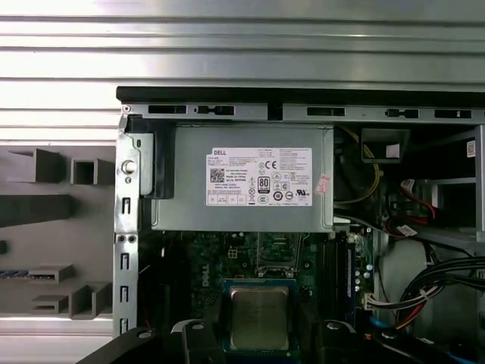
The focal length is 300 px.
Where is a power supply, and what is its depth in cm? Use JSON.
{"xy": [242, 182], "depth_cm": 22.0}
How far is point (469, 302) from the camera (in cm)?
37.8
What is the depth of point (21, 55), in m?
0.38
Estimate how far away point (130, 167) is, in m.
0.21
